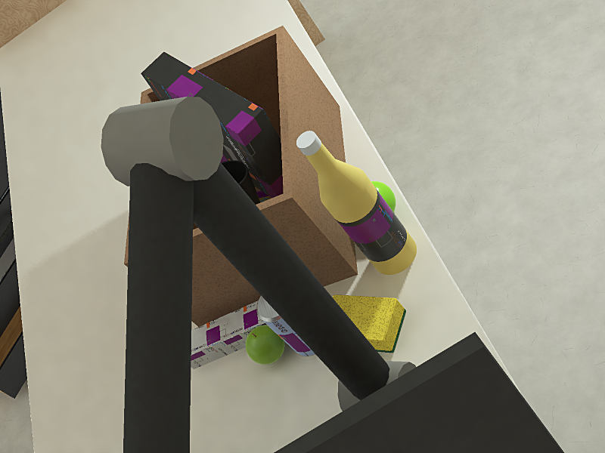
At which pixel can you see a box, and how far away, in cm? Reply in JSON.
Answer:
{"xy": [234, 115], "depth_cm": 137.9}

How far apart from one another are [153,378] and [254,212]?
0.215m

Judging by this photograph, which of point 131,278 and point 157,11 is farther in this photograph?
point 157,11

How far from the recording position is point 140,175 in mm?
825

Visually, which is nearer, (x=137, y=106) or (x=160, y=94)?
(x=137, y=106)

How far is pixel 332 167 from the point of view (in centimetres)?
125.8

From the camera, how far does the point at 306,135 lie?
4.045ft

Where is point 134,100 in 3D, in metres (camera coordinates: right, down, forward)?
(-0.388, -0.291, 2.071)

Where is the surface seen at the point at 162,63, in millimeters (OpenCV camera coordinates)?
(-236, -275, 1513)

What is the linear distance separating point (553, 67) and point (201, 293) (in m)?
1.299

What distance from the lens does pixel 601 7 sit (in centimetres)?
237.0

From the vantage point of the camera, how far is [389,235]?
1.352 m

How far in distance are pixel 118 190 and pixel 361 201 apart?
0.779 m

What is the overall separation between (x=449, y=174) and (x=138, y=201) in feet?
5.163

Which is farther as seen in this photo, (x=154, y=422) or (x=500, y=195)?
(x=500, y=195)

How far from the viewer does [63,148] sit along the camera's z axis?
210.6cm

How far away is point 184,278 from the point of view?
0.819 m

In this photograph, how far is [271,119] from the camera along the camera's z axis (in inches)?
67.17
